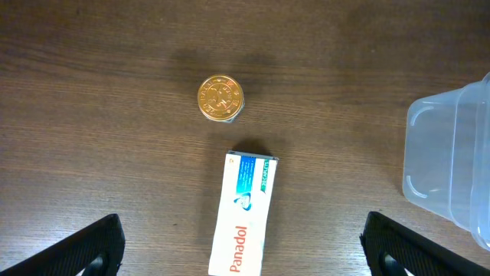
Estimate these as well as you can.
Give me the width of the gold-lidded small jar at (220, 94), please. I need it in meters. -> Roughly 0.040 meters.
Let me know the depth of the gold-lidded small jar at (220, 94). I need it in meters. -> Roughly 0.213 meters.
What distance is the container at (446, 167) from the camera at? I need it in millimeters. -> Roughly 196 millimeters.
